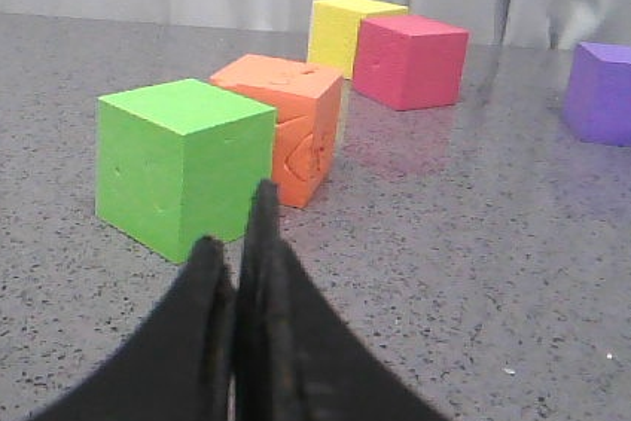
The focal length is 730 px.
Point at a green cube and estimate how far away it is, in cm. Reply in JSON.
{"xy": [183, 146], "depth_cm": 30.3}
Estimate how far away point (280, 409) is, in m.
0.075
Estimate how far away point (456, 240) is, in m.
0.363
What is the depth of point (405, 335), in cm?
28.6
